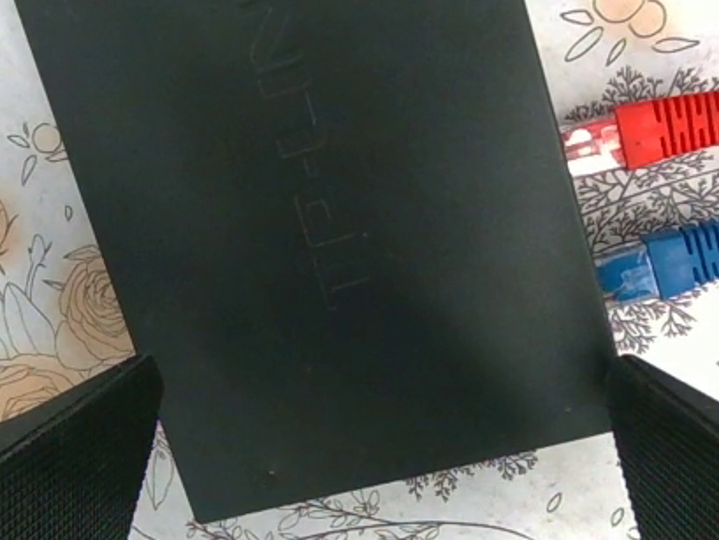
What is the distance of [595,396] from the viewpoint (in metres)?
0.151

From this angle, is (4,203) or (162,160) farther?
(4,203)

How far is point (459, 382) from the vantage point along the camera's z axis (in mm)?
156

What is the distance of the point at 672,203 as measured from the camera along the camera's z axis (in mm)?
167

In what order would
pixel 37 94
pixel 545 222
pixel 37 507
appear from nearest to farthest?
pixel 37 507 < pixel 545 222 < pixel 37 94

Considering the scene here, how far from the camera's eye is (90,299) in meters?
0.196

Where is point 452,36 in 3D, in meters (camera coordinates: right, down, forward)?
(0.018, -0.045, 0.145)

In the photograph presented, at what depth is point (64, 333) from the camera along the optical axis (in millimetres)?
199

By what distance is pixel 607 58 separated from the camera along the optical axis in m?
0.164

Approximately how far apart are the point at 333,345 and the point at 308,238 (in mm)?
23

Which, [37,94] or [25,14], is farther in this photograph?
[37,94]

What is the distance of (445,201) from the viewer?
15.0cm

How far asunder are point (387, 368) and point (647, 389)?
5.4 cm

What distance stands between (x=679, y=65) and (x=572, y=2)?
2.7 centimetres

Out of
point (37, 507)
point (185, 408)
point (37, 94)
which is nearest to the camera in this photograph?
point (37, 507)

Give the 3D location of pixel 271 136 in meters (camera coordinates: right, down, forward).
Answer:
(-0.018, -0.027, 0.154)

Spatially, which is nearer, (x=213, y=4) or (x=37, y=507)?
(x=37, y=507)

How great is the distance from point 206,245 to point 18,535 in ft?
0.251

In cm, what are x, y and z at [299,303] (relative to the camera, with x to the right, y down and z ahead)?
(-1.2, 0.7, 15.9)

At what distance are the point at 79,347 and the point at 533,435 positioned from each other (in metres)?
0.118

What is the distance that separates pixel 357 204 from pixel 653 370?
6.5 cm

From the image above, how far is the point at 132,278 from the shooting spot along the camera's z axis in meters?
0.164

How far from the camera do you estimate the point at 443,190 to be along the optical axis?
0.492ft
